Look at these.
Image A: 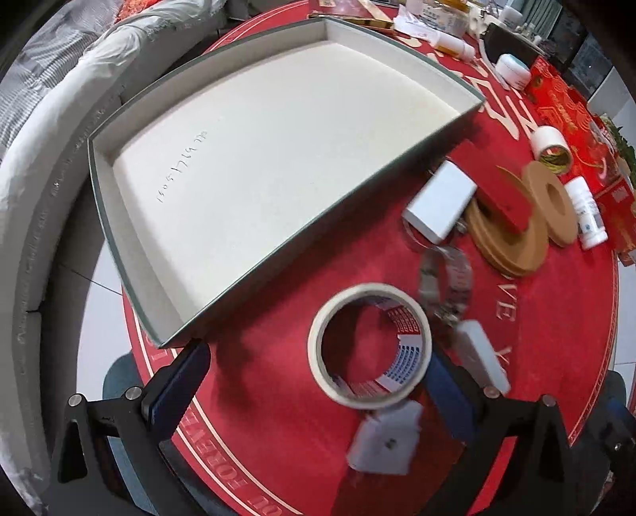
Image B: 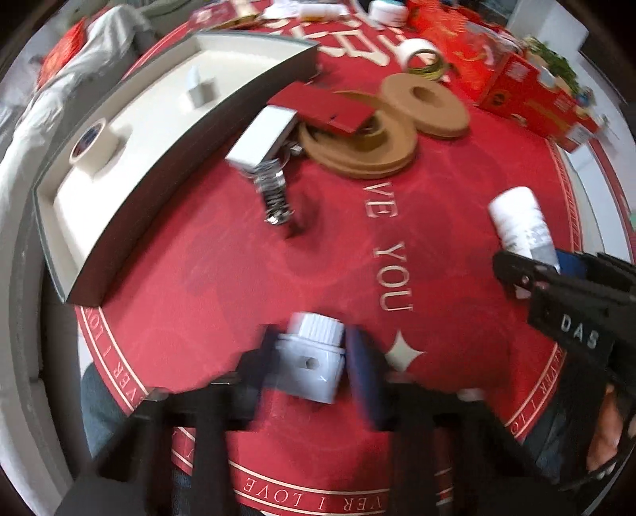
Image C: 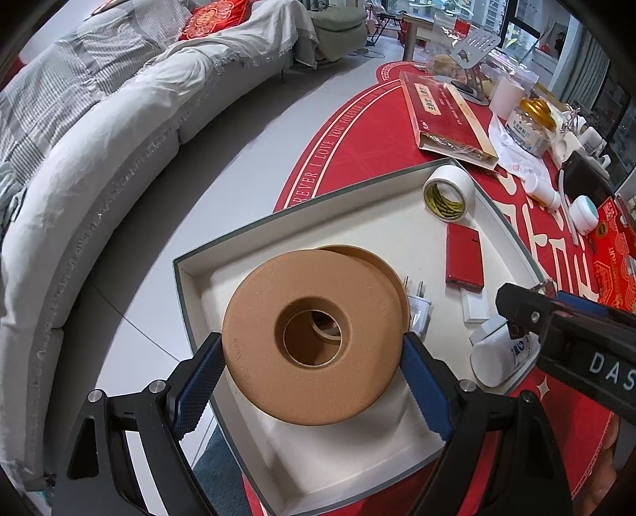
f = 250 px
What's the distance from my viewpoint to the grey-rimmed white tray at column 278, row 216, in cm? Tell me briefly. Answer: Somewhere near 18.2 cm.
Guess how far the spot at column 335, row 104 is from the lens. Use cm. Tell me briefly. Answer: That's 105.9 cm.
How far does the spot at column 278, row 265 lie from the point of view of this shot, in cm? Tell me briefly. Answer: The depth is 11.4 cm.
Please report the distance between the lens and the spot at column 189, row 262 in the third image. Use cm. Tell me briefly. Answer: Depth: 17.4 cm.
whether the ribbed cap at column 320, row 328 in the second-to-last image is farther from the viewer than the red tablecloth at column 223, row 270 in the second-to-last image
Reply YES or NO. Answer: NO.
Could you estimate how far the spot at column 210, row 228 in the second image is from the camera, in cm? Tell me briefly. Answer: 14.1 cm.
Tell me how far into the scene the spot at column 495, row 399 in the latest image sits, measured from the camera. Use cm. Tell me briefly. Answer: It's about 6.0 cm away.
